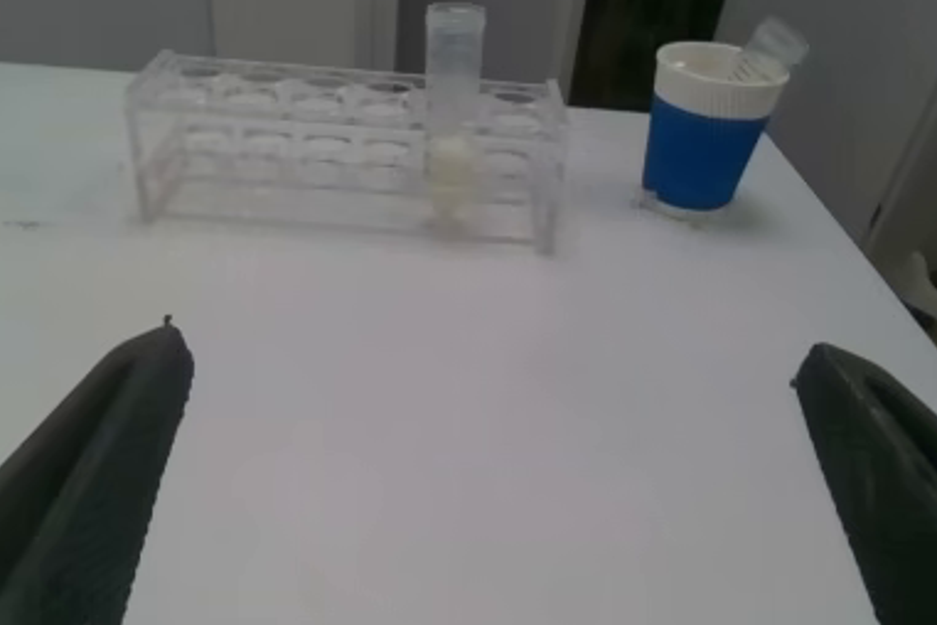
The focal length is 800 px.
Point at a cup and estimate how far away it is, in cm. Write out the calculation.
Location: (709, 107)
Opposite edges: (705, 210), (725, 44)
Size in pixels = sqrt((725 - 705)^2 + (210 - 44)^2) = 167 px
Real size: about 10.2 cm
Distance = focal length * real size / size in pixels = 800 * 10.2 / 167 = 48.9 cm
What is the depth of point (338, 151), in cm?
46.4
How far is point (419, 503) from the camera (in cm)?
30.4
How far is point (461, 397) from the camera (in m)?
0.353
